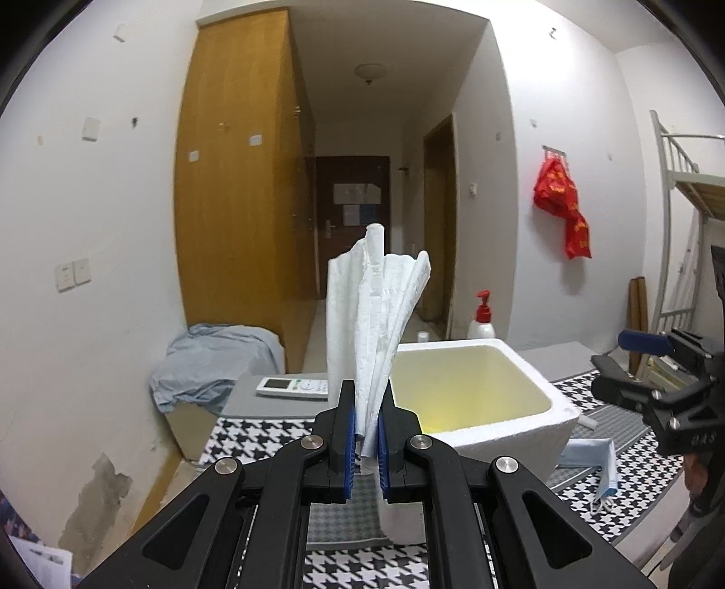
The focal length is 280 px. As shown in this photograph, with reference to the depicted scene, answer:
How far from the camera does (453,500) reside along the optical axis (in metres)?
0.05

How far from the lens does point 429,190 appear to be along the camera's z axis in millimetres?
2651

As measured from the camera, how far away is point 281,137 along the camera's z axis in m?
1.30

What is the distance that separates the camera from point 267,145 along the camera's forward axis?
115.6 centimetres

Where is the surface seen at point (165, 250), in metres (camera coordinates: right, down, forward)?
(-1.027, -0.332, 1.142)

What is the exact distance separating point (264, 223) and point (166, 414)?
1038mm

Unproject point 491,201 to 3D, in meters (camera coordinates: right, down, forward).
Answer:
(0.802, -0.721, 1.535)

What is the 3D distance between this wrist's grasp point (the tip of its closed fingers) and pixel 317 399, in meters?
0.39

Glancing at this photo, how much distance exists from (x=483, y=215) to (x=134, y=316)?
205.1cm

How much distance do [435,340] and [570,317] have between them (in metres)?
1.33

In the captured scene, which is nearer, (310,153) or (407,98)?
(407,98)

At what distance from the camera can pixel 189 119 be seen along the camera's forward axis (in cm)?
102.9

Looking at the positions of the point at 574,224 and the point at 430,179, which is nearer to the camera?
the point at 574,224

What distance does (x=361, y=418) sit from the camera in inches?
3.99

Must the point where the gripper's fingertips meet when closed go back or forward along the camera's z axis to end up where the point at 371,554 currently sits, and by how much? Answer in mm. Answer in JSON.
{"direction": "forward", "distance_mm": 80}

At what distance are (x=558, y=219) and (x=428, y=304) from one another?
1.85 metres

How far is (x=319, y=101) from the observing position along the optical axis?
2.51 metres

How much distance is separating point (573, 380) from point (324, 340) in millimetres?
2335

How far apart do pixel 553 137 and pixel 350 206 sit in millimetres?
2921

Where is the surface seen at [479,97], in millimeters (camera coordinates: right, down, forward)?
(785, -1494, 1360)

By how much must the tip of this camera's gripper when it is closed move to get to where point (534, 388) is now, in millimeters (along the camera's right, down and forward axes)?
(167, 37, 100)

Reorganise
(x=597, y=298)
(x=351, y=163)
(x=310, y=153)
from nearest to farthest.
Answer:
(x=597, y=298) < (x=310, y=153) < (x=351, y=163)

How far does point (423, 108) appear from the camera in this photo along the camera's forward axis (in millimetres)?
2397

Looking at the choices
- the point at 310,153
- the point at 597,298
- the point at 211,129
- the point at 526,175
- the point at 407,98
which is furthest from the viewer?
the point at 310,153

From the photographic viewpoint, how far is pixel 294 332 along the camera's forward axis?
6.059 ft

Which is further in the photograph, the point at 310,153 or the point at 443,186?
the point at 310,153

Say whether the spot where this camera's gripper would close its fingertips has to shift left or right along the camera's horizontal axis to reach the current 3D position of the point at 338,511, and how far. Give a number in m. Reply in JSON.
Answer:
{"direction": "left", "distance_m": 0.031}
